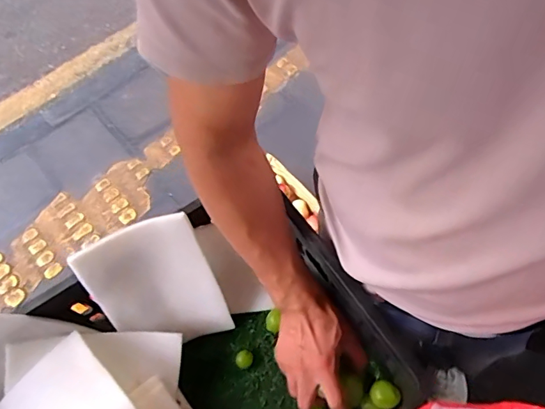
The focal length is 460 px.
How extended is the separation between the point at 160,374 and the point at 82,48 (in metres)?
2.080

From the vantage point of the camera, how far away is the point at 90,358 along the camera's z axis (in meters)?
0.558

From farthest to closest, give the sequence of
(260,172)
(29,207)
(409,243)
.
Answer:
(29,207)
(260,172)
(409,243)

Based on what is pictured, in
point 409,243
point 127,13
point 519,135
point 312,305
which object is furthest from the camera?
point 127,13

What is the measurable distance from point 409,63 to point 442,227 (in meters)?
0.149

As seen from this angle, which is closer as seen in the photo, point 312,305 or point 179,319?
point 312,305

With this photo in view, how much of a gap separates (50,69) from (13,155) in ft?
1.924

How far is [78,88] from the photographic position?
6.842 ft

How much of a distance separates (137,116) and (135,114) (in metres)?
0.016

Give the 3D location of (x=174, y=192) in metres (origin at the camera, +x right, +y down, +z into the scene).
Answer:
(-0.341, -0.043, 1.637)

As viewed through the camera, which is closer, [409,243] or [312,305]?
[409,243]

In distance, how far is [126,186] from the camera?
171.0 cm

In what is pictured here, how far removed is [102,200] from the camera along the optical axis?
168.8 cm

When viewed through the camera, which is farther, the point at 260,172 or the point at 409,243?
the point at 260,172

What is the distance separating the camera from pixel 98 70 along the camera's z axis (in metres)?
2.135

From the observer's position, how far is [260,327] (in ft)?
2.093

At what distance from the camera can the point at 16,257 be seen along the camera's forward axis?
1657 millimetres

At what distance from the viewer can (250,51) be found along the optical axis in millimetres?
325

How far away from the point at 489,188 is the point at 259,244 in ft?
0.889

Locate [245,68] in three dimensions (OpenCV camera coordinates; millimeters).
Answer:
(-20, -100, 340)

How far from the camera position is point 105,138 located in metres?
1.986

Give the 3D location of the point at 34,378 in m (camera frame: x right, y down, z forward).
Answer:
(-0.276, 0.203, 0.553)
